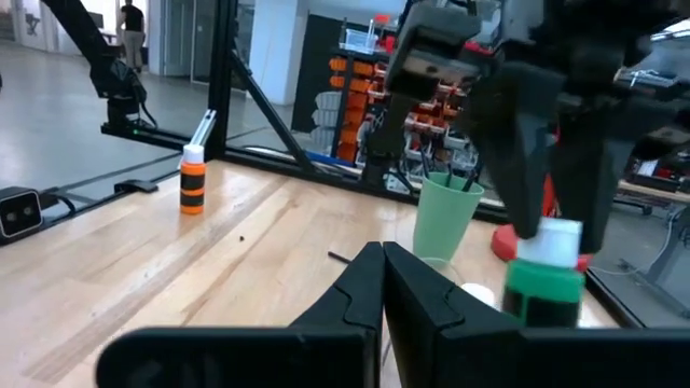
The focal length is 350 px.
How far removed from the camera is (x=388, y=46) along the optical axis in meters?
2.371

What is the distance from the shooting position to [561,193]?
0.193m

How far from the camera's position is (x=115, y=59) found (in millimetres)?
728

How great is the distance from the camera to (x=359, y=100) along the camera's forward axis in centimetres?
254.3

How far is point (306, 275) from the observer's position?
1.429ft

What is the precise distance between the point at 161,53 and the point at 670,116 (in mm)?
5798

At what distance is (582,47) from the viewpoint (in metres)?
0.170

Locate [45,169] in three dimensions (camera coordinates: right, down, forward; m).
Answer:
(-2.126, -0.193, 2.460)

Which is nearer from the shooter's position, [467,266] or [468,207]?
[468,207]

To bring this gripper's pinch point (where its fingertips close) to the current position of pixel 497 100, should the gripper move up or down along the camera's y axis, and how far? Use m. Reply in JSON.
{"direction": "up", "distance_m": 0.067}

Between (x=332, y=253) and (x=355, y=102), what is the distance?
2.213m

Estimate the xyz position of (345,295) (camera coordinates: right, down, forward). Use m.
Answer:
(0.000, 0.020, 0.070)

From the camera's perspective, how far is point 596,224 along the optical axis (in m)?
0.175

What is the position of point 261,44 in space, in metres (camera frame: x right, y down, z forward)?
(-1.177, -2.112, 4.844)

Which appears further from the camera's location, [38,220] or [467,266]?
[467,266]

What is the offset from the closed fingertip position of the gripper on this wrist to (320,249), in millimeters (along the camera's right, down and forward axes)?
(-47, 57, 394)

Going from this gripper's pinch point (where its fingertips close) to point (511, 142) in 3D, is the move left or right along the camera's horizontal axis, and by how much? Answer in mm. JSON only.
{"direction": "right", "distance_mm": 71}

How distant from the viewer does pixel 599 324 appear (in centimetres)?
45.0

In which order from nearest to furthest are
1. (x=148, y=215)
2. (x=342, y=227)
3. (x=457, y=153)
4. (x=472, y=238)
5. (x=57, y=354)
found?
(x=57, y=354)
(x=148, y=215)
(x=342, y=227)
(x=472, y=238)
(x=457, y=153)

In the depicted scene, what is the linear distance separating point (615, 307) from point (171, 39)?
5.719 m

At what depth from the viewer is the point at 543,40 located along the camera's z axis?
17.9 cm

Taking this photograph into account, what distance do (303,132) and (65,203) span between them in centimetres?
351.4

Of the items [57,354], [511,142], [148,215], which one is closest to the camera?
[511,142]

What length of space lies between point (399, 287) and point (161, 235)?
0.454m

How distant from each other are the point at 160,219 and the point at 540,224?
19.06 inches

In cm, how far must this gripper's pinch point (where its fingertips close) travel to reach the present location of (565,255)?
11.3

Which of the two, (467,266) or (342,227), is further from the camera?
(342,227)
